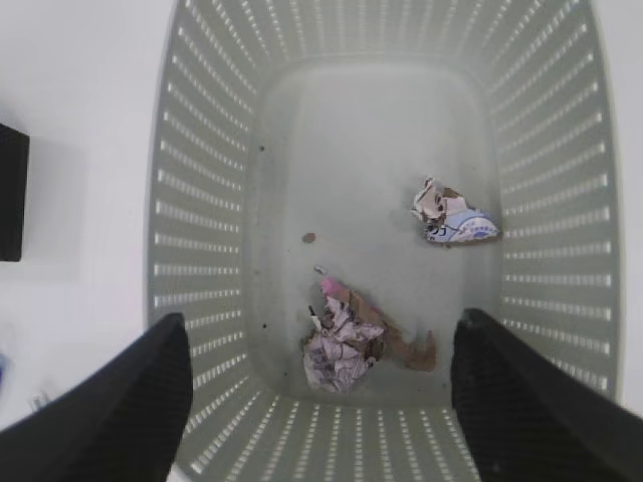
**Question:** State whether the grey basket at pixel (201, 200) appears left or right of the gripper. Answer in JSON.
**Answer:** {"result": "left"}

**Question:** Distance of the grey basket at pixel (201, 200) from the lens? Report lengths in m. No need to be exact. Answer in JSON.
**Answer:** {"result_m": 0.21}

